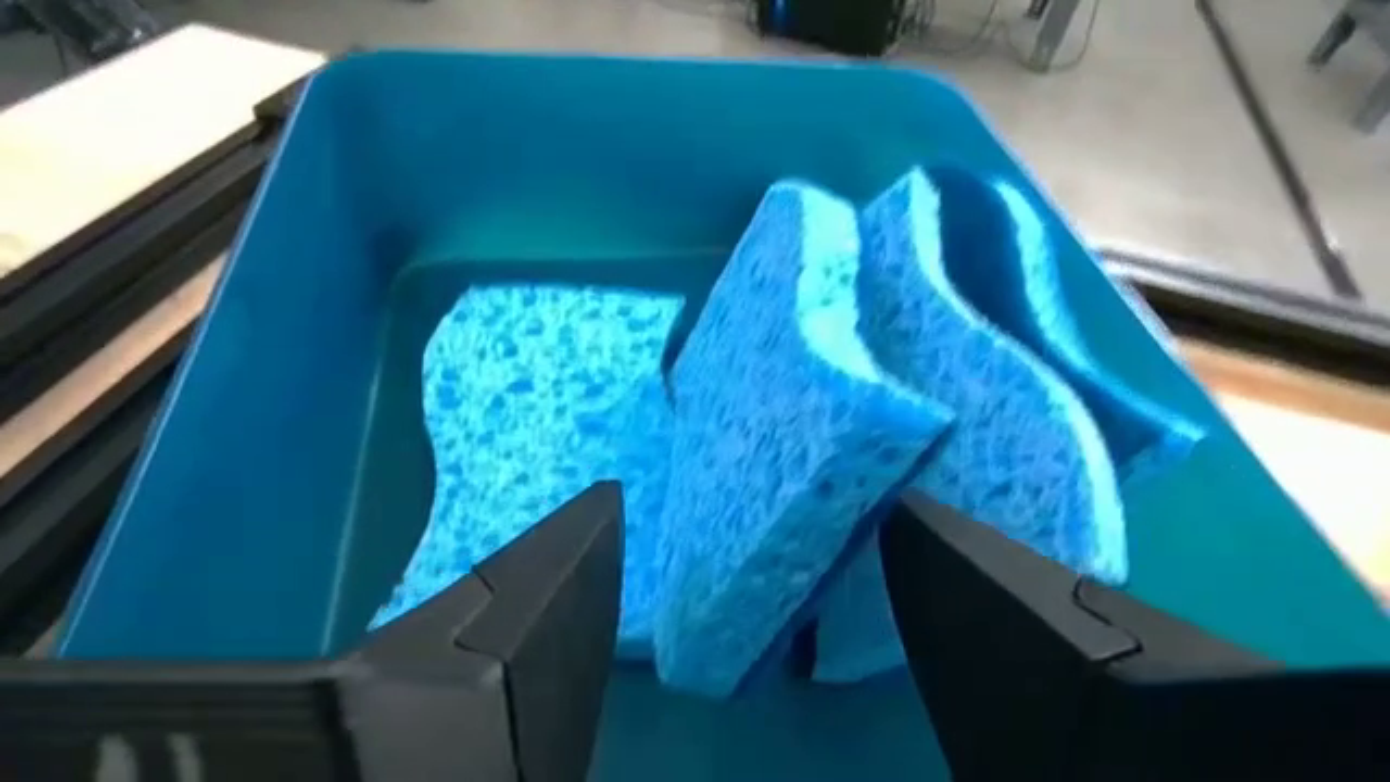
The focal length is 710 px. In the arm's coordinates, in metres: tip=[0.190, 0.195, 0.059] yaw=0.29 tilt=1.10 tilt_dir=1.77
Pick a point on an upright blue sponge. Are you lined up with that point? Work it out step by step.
Upright blue sponge: at (782, 476)
Going straight down, the gripper lands at: (764, 519)
Gap right in the picture ~ 0.002 m
Gap up in the picture ~ 0.006 m
Picture right, in the arm's axes = (cos(yaw), sin(yaw)) = (cos(0.29), sin(0.29)) = (0.958, 0.286)
Picture up, in the arm's axes = (-sin(yaw), cos(yaw)) = (-0.286, 0.958)
Move = gap right * picture right + gap up * picture up = 0.002 * (0.958, 0.286) + 0.006 * (-0.286, 0.958) = (0.000, 0.006) m
Target = tip + move = (0.190, 0.195) + (0.000, 0.006) = (0.190, 0.201) m
Length of the move = sqrt(0.000**2 + 0.006**2) = 0.006 m
Lined up (within 0.02 m)? 0.006 < 0.02, so yes
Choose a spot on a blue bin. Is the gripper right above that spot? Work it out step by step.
Blue bin: at (283, 326)
Going straight down, the gripper lands at: (764, 519)
Gap right in the picture ~ -0.098 m
Gap up in the picture ~ 0.052 m
Picture right, in the arm's axes = (cos(yaw), sin(yaw)) = (cos(0.29), sin(0.29)) = (0.958, 0.286)
Picture up, in the arm's axes = (-sin(yaw), cos(yaw)) = (-0.286, 0.958)
Move = gap right * picture right + gap up * picture up = -0.098 * (0.958, 0.286) + 0.052 * (-0.286, 0.958) = (-0.109, 0.022) m
Target = tip + move = (0.190, 0.195) + (-0.109, 0.022) = (0.081, 0.217) m
Length of the move = sqrt((-0.109)**2 + 0.022**2) = 0.111 m
Lined up (within 0.02 m)? 0.111 >= 0.02, so no
